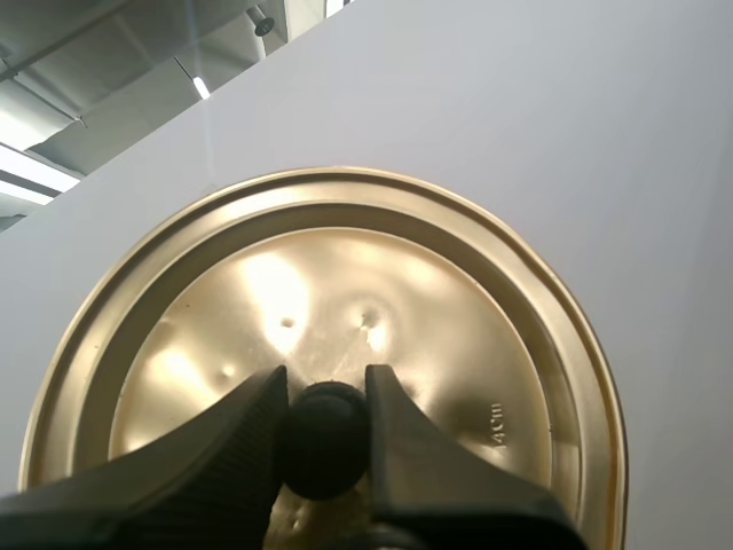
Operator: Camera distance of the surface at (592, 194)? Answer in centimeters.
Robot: 42.9 centimeters
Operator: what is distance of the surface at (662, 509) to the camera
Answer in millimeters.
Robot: 439 millimeters
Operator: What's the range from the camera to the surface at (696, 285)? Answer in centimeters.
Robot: 44.2 centimeters
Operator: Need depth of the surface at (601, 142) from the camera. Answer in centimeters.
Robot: 43.3 centimeters
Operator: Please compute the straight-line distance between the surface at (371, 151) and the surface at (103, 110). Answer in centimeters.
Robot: 145.3 centimeters
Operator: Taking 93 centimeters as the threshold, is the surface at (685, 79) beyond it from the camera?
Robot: no
